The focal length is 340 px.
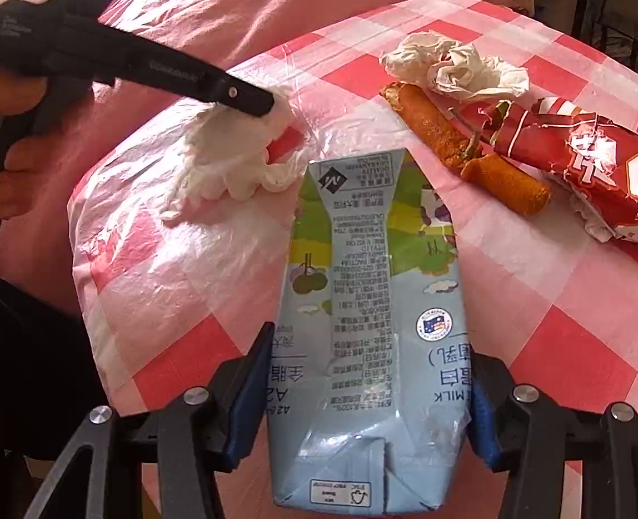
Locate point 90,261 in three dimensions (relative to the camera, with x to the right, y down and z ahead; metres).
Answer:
(-0.150, 0.003, 0.188)

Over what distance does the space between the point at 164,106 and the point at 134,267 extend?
0.179m

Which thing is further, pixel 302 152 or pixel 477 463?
pixel 302 152

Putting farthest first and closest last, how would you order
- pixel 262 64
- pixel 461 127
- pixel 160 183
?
1. pixel 262 64
2. pixel 160 183
3. pixel 461 127

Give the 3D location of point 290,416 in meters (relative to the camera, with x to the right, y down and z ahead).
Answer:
(-0.009, 0.044, 0.089)

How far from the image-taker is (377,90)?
22.4cm

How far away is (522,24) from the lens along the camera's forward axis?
0.257m

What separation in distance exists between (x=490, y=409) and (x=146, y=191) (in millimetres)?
232

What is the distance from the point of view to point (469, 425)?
0.262ft

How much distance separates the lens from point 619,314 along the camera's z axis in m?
0.111

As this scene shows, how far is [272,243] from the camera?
17.1cm

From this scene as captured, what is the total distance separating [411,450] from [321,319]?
48 millimetres

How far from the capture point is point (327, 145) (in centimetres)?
20.1

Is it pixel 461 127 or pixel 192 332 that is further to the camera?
pixel 461 127

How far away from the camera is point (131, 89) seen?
0.871ft

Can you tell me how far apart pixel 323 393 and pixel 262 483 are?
5.9 cm

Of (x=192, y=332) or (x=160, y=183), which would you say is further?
(x=160, y=183)

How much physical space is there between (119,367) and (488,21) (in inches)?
16.94

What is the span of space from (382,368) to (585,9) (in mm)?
1318

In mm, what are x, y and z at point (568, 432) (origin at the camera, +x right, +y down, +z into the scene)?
(57, 43, 58)

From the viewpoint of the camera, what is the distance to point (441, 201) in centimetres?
11.8

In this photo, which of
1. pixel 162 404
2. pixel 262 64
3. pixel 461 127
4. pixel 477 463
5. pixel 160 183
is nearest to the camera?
pixel 477 463

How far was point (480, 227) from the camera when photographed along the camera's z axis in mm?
151
